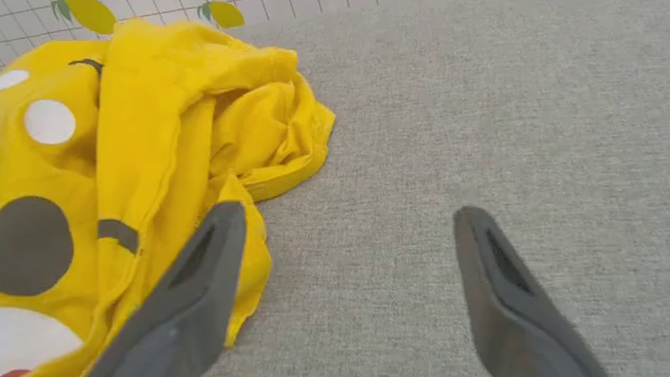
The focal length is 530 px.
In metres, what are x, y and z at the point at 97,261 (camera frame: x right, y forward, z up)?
(-0.079, 0.177, -0.024)

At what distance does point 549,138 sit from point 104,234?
179mm

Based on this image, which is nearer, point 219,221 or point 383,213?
point 219,221

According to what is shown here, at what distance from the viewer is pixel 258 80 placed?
24.2 cm

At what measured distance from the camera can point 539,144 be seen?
22.3 cm

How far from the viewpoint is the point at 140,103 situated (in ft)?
0.68

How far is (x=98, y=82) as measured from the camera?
221mm

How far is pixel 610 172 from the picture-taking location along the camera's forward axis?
0.673ft

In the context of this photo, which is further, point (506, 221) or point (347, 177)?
point (347, 177)

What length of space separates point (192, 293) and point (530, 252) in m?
0.14

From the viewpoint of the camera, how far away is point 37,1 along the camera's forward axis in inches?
37.54

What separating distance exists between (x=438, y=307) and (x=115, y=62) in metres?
0.16

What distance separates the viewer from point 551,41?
28.3cm

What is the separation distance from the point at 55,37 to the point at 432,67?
0.96 m

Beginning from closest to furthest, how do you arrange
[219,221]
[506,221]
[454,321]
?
[219,221]
[454,321]
[506,221]

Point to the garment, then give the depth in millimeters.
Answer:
[63, 216], 182 millimeters

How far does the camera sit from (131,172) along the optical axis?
19.2 centimetres

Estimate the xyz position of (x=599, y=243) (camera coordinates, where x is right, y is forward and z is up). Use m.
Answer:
(0.091, 0.183, -0.019)
